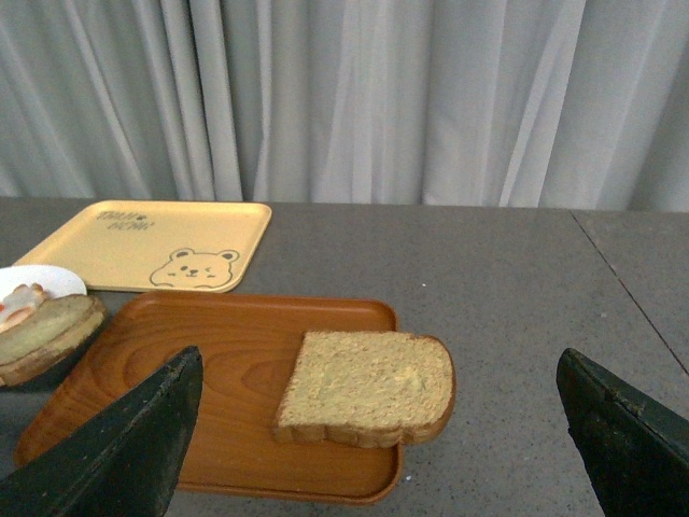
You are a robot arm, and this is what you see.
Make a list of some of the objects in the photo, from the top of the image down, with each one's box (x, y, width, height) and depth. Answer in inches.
1. white curtain: [0, 0, 689, 211], 22.6 in
2. brown tray: [16, 200, 255, 92], 24.1 in
3. white plate: [0, 265, 86, 36], 19.3 in
4. brown tray: [15, 292, 388, 213], 17.4 in
5. bread slice: [0, 294, 107, 92], 14.7 in
6. bread slice: [273, 332, 182, 116], 14.1 in

